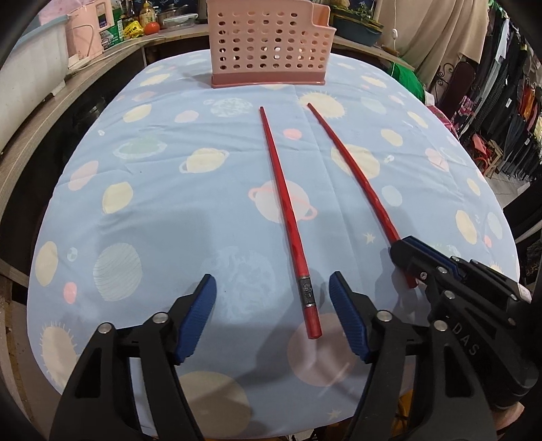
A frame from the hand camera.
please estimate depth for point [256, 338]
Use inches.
Estimated at 4.3 in.

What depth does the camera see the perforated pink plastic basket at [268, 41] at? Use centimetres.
The perforated pink plastic basket at [268, 41] sits about 20.7 cm away.

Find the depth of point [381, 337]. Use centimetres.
Maybe 6.3 cm.

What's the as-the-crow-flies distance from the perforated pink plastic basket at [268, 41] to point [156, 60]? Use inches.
The distance is about 28.0 in.

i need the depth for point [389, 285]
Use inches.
I'd estimate 5.2 in.

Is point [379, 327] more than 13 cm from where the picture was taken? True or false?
false

